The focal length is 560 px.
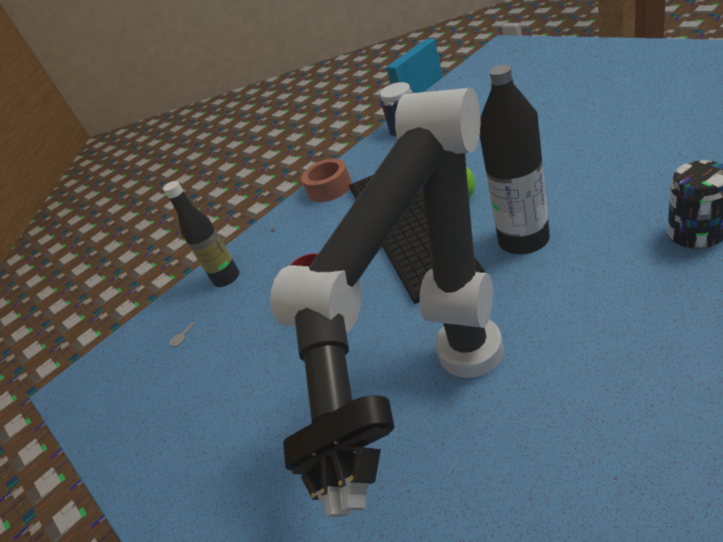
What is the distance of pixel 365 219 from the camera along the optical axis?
62.4 centimetres

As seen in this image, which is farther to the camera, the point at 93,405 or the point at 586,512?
the point at 93,405

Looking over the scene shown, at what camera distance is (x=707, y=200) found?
78.5cm

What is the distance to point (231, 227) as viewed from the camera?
9.499ft

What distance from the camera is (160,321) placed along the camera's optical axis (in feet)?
3.651

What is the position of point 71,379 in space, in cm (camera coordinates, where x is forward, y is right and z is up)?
(105.6, -54.9, -20.6)

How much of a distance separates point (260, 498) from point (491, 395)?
34.1 centimetres

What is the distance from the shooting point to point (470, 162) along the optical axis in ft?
3.983

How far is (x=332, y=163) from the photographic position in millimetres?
1299

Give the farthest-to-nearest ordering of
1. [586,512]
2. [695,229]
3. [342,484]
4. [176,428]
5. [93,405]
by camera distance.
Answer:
[93,405] → [176,428] → [695,229] → [586,512] → [342,484]

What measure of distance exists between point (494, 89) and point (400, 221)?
0.358 metres

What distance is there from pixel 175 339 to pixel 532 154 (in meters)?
0.712

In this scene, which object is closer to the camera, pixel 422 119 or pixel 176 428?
pixel 422 119

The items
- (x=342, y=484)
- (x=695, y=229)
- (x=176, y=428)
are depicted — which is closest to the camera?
(x=342, y=484)

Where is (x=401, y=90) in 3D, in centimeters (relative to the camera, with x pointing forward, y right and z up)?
(132.7, 9.6, 42.9)

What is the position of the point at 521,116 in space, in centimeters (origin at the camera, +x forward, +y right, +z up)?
(80.0, 23.0, 22.3)

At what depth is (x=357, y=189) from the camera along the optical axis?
1.235m

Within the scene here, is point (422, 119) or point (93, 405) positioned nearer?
point (422, 119)

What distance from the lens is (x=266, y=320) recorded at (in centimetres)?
102.0

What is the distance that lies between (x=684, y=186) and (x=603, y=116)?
45.9 cm

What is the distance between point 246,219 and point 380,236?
2378 millimetres

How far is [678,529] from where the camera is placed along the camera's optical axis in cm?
57.8

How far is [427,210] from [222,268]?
1.834 ft
